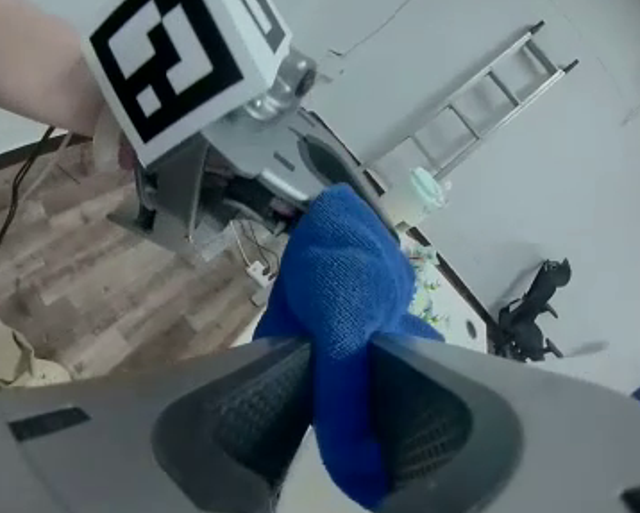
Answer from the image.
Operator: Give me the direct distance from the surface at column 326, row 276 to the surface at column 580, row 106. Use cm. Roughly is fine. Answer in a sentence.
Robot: In the real scene, the surface at column 326, row 276 and the surface at column 580, row 106 are separated by 253 centimeters, point to point.
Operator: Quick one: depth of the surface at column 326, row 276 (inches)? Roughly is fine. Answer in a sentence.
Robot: The range from the camera to the surface at column 326, row 276 is 4 inches.
